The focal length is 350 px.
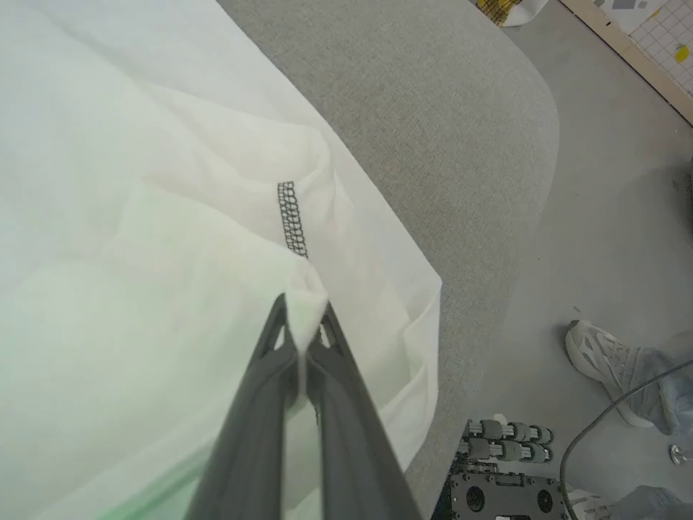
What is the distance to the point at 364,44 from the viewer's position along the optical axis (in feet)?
0.827

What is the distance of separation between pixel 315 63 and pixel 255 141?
9.1 centimetres

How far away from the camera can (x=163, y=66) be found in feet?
0.550

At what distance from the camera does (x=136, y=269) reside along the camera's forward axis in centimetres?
12.3

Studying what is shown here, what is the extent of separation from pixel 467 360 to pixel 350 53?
0.207m

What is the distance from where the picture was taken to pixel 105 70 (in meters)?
0.147

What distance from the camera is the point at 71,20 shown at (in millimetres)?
154

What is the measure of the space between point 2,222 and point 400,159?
0.627 ft

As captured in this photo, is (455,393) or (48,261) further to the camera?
(455,393)

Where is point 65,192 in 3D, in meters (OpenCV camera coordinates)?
(-0.103, -0.025, 0.120)

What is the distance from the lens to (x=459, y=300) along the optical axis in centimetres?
20.1

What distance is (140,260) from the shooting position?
0.407 feet

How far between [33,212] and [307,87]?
15.6cm

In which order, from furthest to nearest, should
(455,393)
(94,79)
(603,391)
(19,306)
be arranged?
(603,391), (455,393), (94,79), (19,306)

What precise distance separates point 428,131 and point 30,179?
8.47 inches

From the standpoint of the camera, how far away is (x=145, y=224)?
0.419 feet

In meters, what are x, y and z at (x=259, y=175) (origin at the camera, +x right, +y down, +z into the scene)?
(-0.040, -0.039, 0.162)

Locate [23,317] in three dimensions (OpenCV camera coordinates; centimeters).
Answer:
(-10.6, 1.9, 10.4)

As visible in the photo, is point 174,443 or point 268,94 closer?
point 174,443

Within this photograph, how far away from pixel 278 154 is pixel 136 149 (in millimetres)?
61

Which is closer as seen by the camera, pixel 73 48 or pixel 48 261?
pixel 48 261

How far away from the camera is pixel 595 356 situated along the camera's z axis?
78.3 cm

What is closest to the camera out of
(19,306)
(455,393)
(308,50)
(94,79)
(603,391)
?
(19,306)
